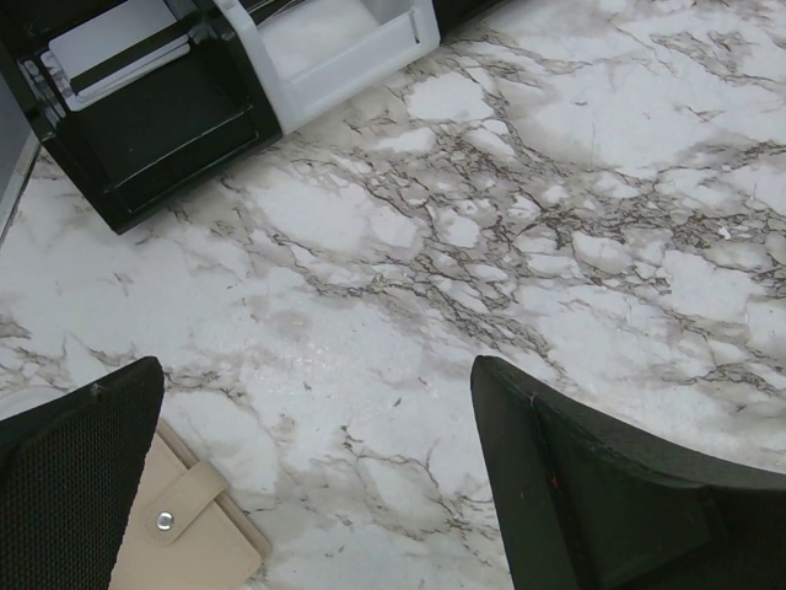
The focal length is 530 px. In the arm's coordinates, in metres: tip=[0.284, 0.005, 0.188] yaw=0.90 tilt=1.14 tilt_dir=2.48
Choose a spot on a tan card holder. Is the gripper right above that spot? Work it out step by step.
Tan card holder: pixel (194, 547)
Spot straight below the gripper: (332, 409)
Error right in the picture ≈ -0.073 m
Error up in the picture ≈ -0.075 m
Picture right, in the arm's axes = (cos(yaw), sin(yaw)) = (cos(0.90), sin(0.90)) = (0.622, 0.783)
Picture up, in the arm's axes = (-sin(yaw), cos(yaw)) = (-0.783, 0.622)
Move = error right × picture right + error up × picture up = -0.073 × (0.622, 0.783) + (-0.075) × (-0.783, 0.622) = (0.013, -0.104) m
New position = tip + move = (0.284, 0.005) + (0.013, -0.104) = (0.297, -0.099) m
Distance to move = √(0.013² + (-0.104)²) = 0.105 m
Lined up (within 0.02 m)? 0.105 ≥ 0.02, so no
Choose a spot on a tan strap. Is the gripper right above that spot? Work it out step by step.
Tan strap: pixel (187, 497)
Spot straight below the gripper: (332, 409)
Error right in the picture ≈ -0.079 m
Error up in the picture ≈ -0.049 m
Picture right, in the arm's axes = (cos(yaw), sin(yaw)) = (cos(0.90), sin(0.90)) = (0.622, 0.783)
Picture up, in the arm's axes = (-sin(yaw), cos(yaw)) = (-0.783, 0.622)
Move = error right × picture right + error up × picture up = -0.079 × (0.622, 0.783) + (-0.049) × (-0.783, 0.622) = (-0.011, -0.092) m
New position = tip + move = (0.284, 0.005) + (-0.011, -0.092) = (0.273, -0.087) m
Distance to move = √((-0.011)² + (-0.092)²) = 0.093 m
Lined up (within 0.02 m)? 0.093 ≥ 0.02, so no
